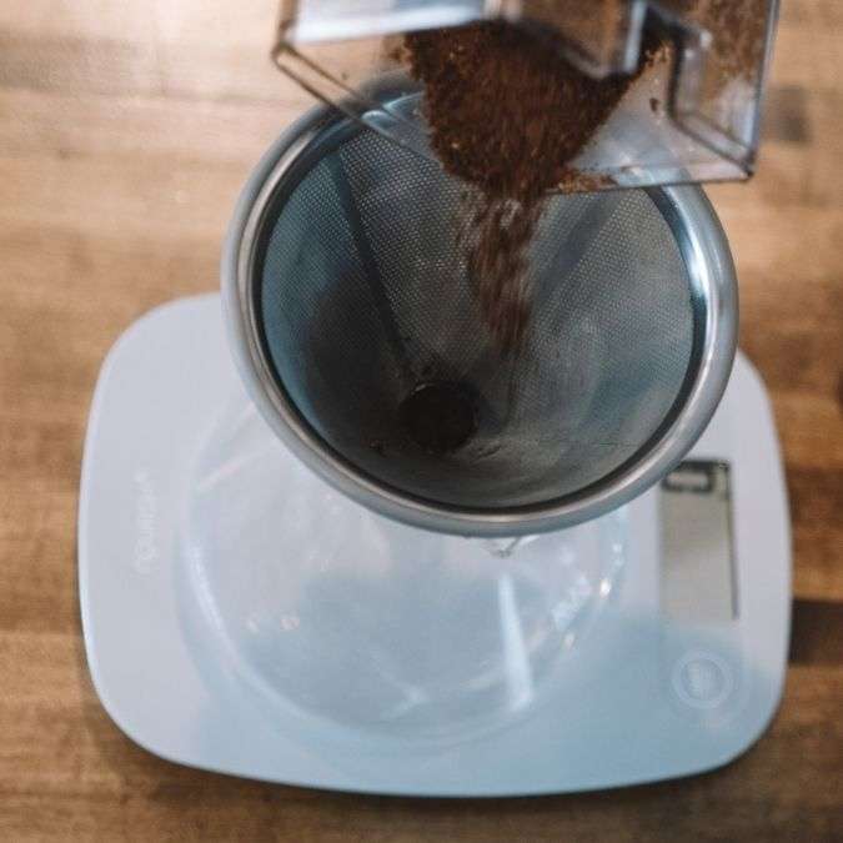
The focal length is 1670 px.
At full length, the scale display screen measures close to 4.7 centimetres.
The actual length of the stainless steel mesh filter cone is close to 12.8 centimetres.
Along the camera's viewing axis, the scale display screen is 48.5 centimetres out.
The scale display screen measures 2.1 centimetres across.
